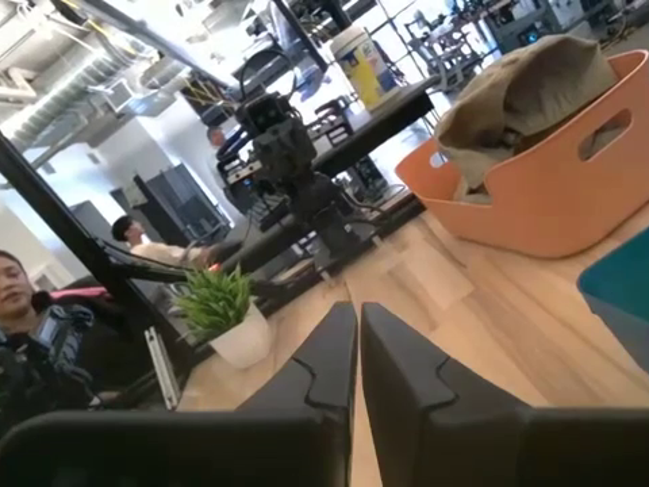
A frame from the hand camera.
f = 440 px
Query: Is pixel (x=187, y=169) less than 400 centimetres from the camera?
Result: no
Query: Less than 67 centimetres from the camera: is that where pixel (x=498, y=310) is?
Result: yes
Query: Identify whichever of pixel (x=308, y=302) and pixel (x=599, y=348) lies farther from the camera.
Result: Pixel (x=308, y=302) sits farther back.
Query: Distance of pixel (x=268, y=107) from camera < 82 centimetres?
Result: yes
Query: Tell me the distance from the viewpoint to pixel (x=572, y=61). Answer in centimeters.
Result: 42.1 centimetres from the camera.
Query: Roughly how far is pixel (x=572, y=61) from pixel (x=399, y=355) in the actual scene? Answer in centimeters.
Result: roughly 45.4 centimetres
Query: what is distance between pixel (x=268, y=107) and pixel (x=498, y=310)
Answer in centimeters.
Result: It comes to 39.5 centimetres.
